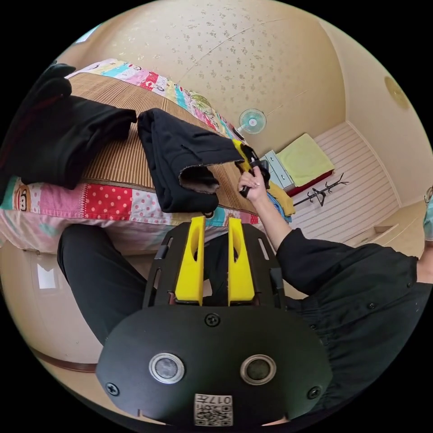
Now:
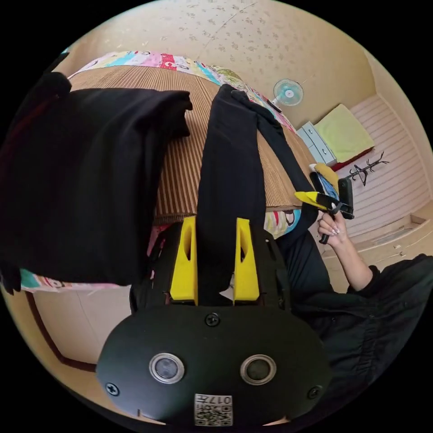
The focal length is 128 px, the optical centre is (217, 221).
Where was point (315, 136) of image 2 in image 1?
[275, 163]
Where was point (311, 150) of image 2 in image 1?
[271, 176]
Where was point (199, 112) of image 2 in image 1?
hidden
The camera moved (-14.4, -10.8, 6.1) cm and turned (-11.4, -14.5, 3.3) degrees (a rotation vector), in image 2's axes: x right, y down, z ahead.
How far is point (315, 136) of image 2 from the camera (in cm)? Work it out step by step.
In image 1: (275, 163)
Lens distortion: too large to triangulate
Estimated depth ≈ 141.3 cm
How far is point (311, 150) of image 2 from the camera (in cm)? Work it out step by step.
In image 1: (271, 176)
Lens distortion: too large to triangulate
Estimated depth ≈ 153.6 cm
